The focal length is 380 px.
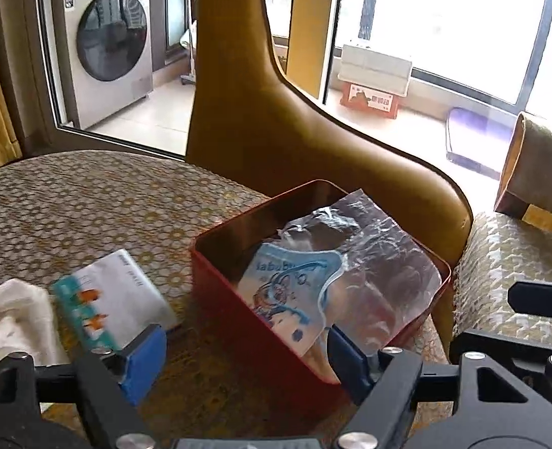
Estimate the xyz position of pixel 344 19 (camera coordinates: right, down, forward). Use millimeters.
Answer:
(458, -1307, 2143)

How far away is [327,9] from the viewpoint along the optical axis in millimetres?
785

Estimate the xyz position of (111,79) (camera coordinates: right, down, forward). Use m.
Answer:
(-0.815, -0.742, 1.686)

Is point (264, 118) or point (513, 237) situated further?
point (264, 118)

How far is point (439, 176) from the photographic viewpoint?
69.4 centimetres

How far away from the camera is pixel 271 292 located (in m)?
0.331

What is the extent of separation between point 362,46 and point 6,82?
181.5 cm

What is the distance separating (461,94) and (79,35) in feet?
7.078

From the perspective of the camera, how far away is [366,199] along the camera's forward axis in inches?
15.07

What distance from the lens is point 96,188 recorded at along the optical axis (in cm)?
47.9

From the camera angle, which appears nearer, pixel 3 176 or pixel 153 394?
pixel 153 394

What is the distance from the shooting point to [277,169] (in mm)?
745

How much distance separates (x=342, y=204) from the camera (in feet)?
1.270

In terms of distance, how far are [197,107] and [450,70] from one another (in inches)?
78.32

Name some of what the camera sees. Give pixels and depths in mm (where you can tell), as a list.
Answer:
- tissue pack [109,292]: 321 mm
- blue printed face mask [291,288]: 324 mm
- honeycomb-patterned cloth [22,217]: 419 mm
- white cloth [12,323]: 266 mm
- crinkled clear plastic bag [382,267]
- red tin box [245,334]: 297 mm

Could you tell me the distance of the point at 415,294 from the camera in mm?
287

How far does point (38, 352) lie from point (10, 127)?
1446 mm

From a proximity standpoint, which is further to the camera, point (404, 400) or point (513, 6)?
point (513, 6)
